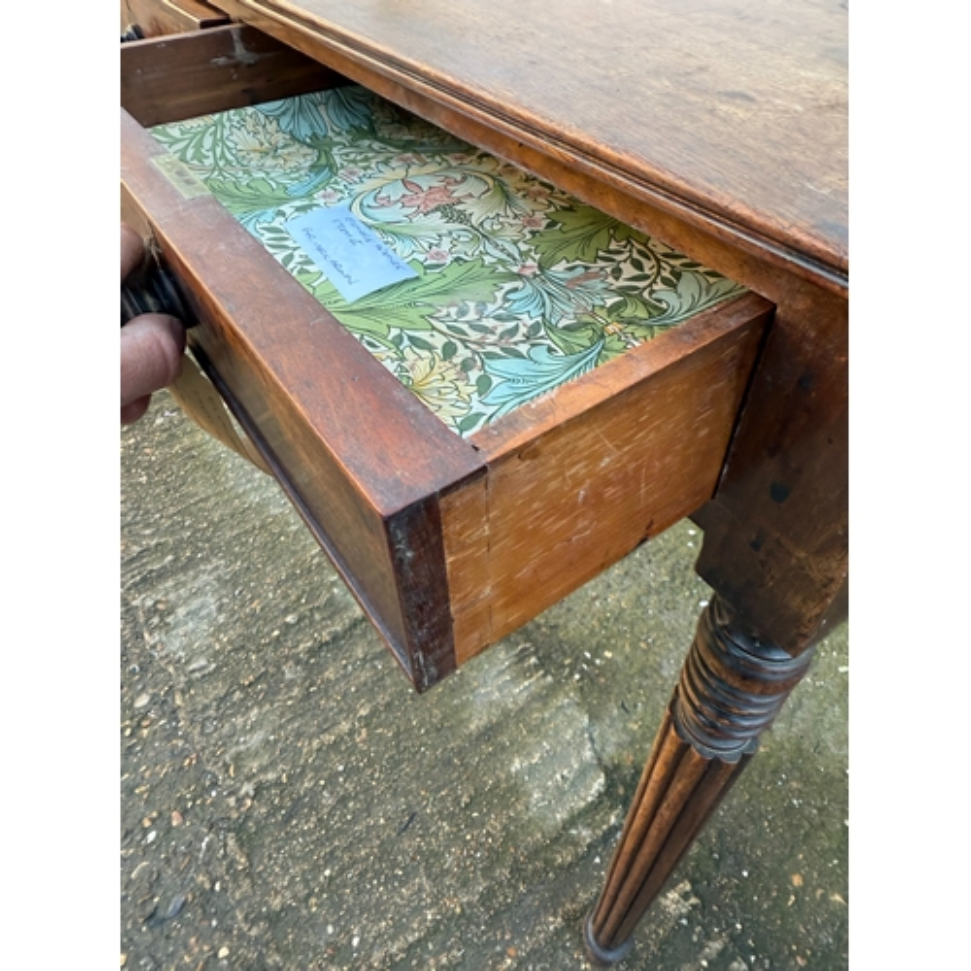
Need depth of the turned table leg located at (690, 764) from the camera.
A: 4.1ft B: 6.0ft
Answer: A
